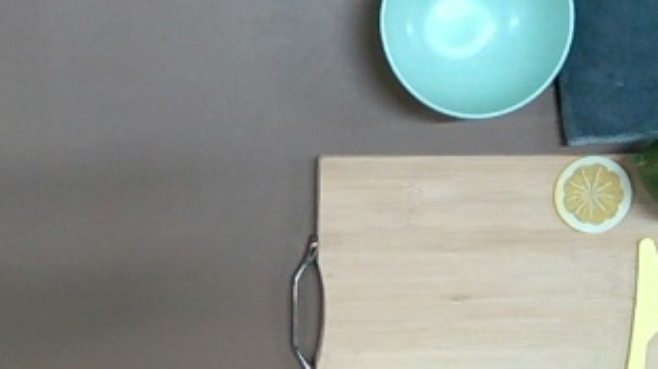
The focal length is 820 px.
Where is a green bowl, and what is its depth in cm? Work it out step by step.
Location: (475, 7)
Edge pixels: (380, 18), (572, 18)
Span in the image = 572 - 380 = 192 px
Real span ~ 13.2 cm
Distance from the camera = focal length * real span / span in the image = 820 * 13.2 / 192 = 56.4 cm
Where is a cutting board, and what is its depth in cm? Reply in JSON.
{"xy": [475, 315], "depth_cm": 61.5}
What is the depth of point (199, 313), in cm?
61.3
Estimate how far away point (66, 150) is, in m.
0.596
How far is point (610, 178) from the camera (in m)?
0.607
